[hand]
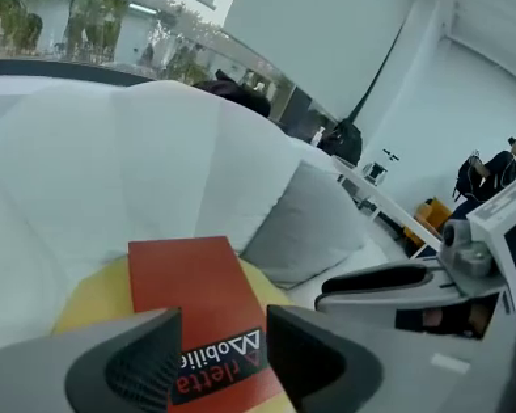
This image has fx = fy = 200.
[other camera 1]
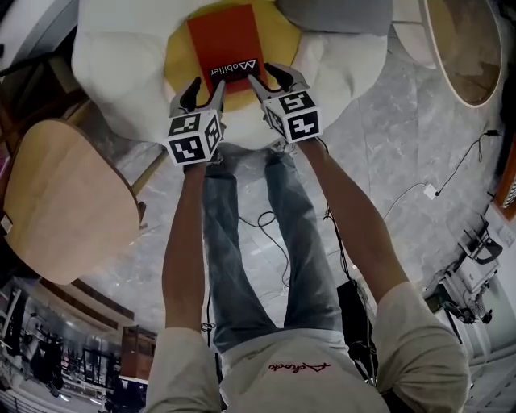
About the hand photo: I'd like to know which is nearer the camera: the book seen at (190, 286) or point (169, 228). the book seen at (190, 286)
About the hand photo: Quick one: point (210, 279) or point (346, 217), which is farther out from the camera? point (346, 217)
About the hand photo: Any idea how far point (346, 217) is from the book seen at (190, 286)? about 37.8cm
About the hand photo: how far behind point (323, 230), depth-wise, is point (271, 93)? about 73.1cm
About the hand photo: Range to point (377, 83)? about 170.4cm
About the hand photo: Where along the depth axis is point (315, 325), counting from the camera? about 6.9cm
